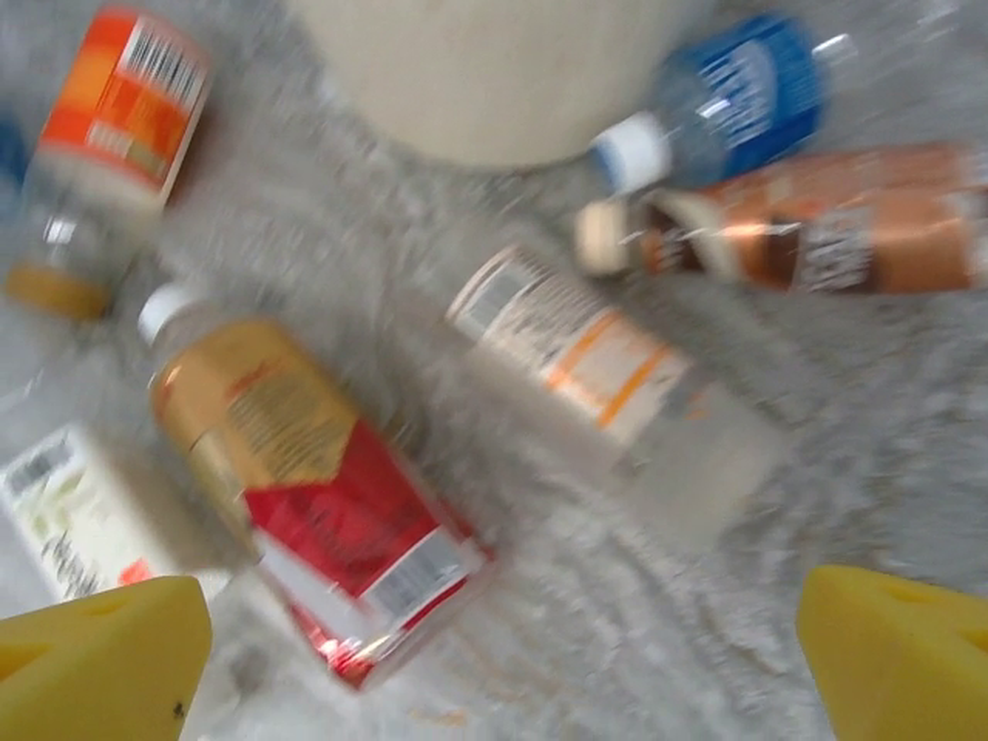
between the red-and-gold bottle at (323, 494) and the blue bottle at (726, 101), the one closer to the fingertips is the red-and-gold bottle.
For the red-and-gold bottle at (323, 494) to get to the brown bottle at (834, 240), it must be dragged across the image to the right.
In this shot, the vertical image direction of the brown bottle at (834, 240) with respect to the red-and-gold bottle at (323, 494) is up.
